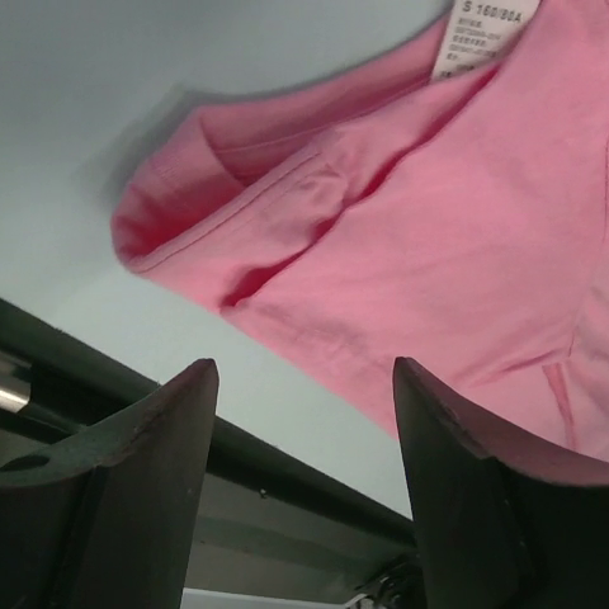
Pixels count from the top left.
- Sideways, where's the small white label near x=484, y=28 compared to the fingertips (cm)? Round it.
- right: 6 cm
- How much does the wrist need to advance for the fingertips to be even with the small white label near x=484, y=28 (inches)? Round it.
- 4 in
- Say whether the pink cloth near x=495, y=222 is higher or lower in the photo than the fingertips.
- higher
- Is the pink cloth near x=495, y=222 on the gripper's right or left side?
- right
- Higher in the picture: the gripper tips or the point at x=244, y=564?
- the gripper tips
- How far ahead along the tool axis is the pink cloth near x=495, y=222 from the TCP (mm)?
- 88 mm
